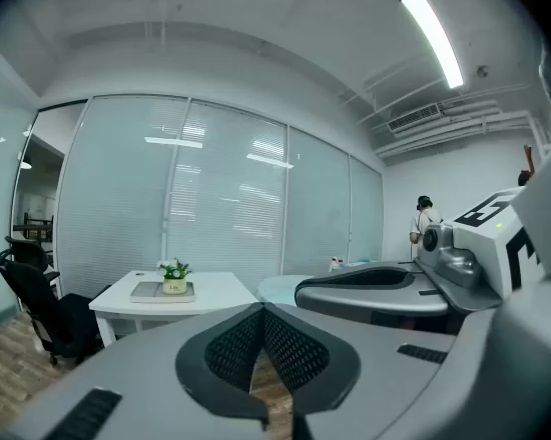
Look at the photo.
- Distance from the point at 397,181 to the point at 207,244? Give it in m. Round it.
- 3.3 m
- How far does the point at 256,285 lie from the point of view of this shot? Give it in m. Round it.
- 1.4 m
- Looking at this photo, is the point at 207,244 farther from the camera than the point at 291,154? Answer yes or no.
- no
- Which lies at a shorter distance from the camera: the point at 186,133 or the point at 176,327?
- the point at 176,327
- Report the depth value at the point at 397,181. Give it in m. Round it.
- 2.4 m
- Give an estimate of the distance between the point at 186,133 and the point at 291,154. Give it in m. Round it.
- 1.1 m
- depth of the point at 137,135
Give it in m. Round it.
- 0.9 m
